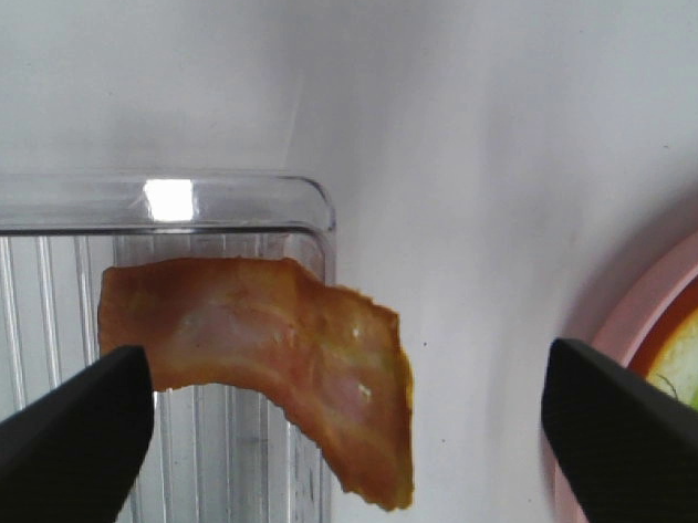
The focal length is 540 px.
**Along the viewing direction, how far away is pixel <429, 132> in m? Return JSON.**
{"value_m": 0.183}

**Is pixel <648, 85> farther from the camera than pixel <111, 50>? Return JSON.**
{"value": true}

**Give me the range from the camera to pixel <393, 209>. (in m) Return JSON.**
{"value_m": 0.187}

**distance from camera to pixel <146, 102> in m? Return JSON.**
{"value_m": 0.166}

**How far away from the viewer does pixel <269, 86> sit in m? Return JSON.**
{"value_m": 0.171}

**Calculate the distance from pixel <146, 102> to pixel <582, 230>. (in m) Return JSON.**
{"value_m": 0.156}

